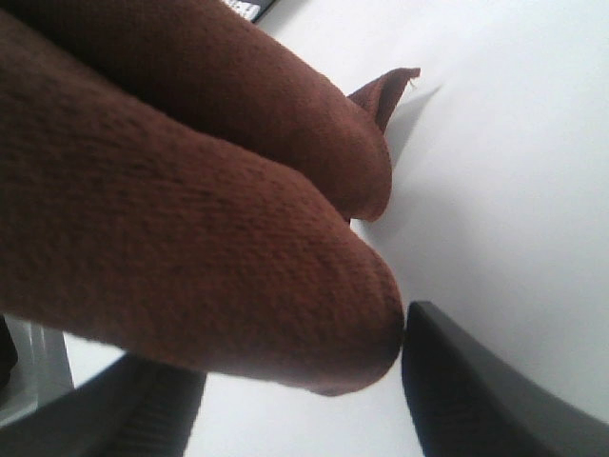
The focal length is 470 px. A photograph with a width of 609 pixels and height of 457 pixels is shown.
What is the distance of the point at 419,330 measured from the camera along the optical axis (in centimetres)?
10.6

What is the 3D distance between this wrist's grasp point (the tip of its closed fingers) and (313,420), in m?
0.044

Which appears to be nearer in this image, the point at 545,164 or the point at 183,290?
the point at 183,290

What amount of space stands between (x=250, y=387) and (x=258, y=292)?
0.099 m

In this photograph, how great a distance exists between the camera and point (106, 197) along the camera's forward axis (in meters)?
0.064

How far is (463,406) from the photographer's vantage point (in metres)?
0.083

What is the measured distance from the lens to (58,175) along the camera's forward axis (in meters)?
0.061

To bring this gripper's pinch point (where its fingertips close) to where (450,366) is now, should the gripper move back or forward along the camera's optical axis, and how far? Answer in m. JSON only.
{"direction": "back", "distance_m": 0.030}

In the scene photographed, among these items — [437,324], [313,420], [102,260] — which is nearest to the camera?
[102,260]

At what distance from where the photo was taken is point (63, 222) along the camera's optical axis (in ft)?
0.203

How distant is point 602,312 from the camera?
119 mm

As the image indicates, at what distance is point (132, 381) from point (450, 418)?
0.058m

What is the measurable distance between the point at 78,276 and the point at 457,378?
2.59 inches

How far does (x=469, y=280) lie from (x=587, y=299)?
2.9 cm

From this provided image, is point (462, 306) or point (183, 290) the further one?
point (462, 306)

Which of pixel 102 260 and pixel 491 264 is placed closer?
pixel 102 260

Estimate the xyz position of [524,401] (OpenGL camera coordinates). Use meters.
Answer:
(0.035, -0.030, -0.076)

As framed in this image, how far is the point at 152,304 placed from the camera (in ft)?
0.223

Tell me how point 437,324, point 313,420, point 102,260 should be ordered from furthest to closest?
point 313,420, point 437,324, point 102,260

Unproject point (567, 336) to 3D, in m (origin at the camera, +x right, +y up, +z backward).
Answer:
(0.066, -0.031, -0.121)

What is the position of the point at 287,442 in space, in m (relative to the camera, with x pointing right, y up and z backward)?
(-0.005, -0.072, -0.151)

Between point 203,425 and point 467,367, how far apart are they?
0.370ft

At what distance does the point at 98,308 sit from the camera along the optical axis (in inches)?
2.60

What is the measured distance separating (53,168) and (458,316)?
111mm

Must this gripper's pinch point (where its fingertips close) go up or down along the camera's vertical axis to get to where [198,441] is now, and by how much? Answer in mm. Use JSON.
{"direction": "down", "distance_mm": 48}

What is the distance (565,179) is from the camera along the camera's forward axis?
131mm

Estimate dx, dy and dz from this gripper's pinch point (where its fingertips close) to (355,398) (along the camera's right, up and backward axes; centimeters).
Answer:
(1.5, -2.5, -2.3)
